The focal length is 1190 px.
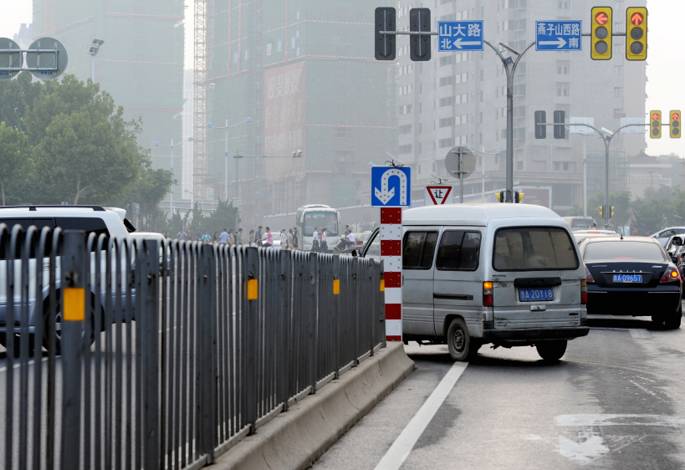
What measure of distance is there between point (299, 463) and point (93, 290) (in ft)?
10.0

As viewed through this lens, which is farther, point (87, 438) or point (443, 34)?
point (443, 34)

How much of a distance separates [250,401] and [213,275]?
1.09 meters

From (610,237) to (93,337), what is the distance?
741 inches

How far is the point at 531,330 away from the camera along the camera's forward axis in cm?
1376

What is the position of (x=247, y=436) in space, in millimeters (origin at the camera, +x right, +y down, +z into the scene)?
(-547, 1165, 6876)

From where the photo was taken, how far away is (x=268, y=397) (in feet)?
24.9

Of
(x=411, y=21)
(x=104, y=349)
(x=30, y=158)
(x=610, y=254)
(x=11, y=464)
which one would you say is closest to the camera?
(x=11, y=464)

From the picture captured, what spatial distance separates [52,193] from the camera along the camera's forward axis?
77.1 metres

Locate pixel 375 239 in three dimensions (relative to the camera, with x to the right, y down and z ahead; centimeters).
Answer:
(49, 7, 1732)

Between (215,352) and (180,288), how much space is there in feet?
2.50

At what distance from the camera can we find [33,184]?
253 ft

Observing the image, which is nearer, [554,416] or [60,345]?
[60,345]

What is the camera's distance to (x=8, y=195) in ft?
229

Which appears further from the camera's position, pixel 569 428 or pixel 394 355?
pixel 394 355

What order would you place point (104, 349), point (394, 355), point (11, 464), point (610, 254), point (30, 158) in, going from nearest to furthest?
point (11, 464)
point (104, 349)
point (394, 355)
point (610, 254)
point (30, 158)

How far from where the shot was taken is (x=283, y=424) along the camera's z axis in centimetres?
730

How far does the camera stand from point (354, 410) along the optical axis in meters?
9.43

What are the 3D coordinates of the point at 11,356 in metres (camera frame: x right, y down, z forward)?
(-1.06, 0.39, 3.82)

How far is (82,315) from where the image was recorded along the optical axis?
13.8 feet

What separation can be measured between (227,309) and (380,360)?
205 inches

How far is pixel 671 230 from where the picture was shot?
50569 mm

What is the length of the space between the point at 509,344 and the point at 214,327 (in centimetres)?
830
